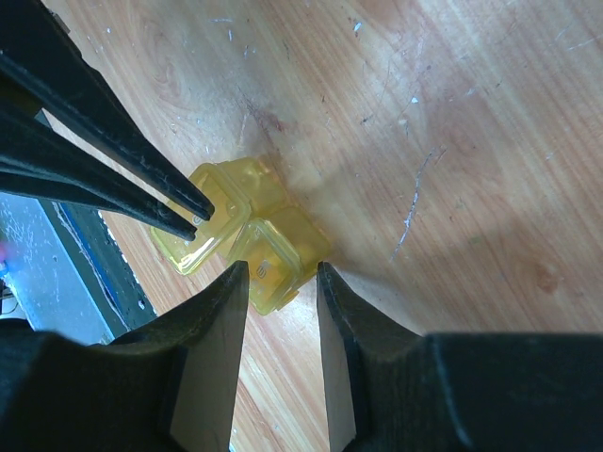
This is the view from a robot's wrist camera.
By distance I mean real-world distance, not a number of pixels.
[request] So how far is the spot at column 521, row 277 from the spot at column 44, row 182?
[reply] 0.161 meters
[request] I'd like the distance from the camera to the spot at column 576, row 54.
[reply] 0.084 meters
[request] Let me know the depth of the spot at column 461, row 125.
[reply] 0.104 meters
